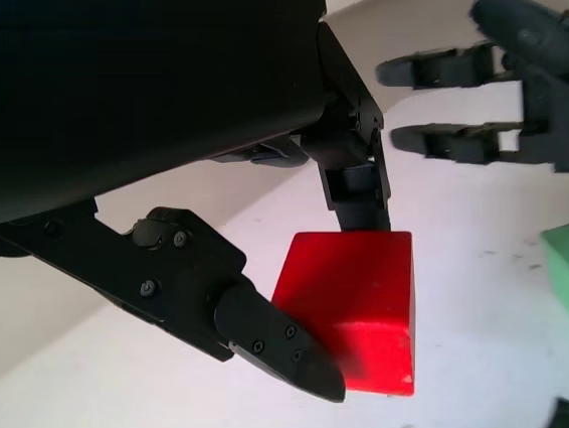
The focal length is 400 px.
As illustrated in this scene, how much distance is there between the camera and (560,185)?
35.7 cm

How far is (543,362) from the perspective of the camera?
0.222 metres

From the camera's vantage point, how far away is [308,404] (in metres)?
0.267

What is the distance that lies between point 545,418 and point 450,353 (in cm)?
6.1

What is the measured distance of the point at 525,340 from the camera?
0.779 ft

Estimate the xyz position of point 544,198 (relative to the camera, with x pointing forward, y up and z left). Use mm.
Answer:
(348, 13, -234)

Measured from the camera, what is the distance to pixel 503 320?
257 mm

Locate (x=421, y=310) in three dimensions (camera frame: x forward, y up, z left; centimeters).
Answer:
(29.2, -7.2, -10.2)

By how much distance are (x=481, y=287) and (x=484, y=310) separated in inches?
0.95

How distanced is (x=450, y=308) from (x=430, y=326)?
2.2cm

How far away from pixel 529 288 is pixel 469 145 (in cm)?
10.7

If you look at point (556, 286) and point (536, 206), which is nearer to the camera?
point (556, 286)

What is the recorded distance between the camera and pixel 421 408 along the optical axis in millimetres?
229

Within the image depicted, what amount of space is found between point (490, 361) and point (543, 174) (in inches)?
9.15

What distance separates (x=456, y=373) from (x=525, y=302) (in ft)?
0.235

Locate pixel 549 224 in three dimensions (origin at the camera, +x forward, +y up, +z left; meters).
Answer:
(0.319, -0.008, -0.218)

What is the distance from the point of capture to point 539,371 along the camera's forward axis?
8.59 inches

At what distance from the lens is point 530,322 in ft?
0.809

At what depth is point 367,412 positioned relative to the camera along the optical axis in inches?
9.53
